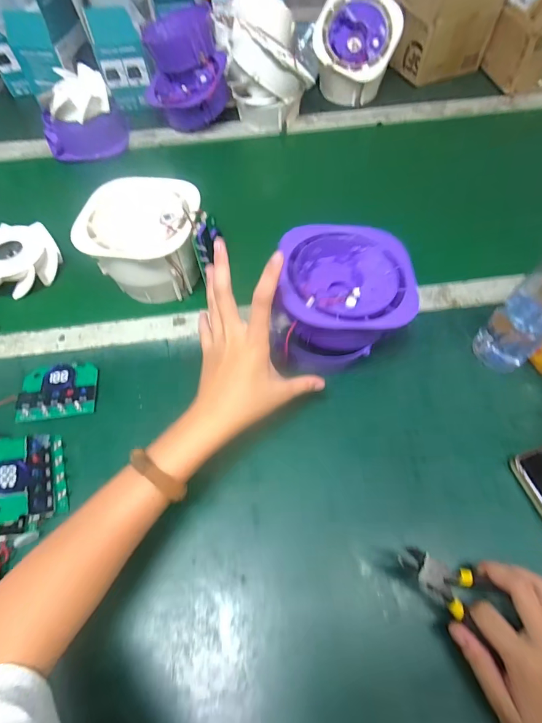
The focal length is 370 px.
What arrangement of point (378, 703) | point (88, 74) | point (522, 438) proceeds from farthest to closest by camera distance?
point (88, 74)
point (522, 438)
point (378, 703)

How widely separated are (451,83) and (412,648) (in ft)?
3.003

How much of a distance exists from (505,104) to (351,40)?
12.20 inches

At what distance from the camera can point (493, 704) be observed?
0.272 meters

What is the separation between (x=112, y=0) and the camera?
630mm

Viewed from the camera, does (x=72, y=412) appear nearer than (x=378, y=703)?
No

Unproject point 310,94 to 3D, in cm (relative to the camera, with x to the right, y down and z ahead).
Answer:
(7.9, -53.7, 74.6)

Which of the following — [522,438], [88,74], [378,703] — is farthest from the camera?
[88,74]

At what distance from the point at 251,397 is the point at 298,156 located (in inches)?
23.83

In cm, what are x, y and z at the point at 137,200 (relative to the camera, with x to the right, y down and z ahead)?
(-16.6, -20.1, 46.1)

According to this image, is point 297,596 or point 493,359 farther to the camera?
point 493,359

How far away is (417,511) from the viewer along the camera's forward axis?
360mm

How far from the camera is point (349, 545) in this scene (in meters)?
0.347

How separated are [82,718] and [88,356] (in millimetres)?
336

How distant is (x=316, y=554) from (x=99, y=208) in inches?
18.06

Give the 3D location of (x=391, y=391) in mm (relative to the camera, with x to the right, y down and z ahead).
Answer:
(138, 35, 426)

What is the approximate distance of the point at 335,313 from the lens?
35.9cm

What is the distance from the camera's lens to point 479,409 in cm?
40.7

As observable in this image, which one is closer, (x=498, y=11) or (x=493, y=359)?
(x=493, y=359)

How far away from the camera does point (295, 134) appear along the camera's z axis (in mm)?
695

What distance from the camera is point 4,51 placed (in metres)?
0.704

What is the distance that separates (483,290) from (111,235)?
1.545ft

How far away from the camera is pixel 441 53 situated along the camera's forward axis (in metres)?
0.690
